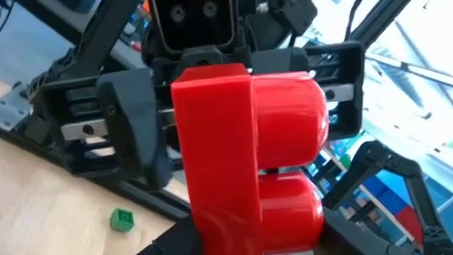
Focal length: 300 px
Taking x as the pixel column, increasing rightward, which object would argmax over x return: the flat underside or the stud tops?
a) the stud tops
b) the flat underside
a
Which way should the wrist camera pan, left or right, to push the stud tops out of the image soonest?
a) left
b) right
a
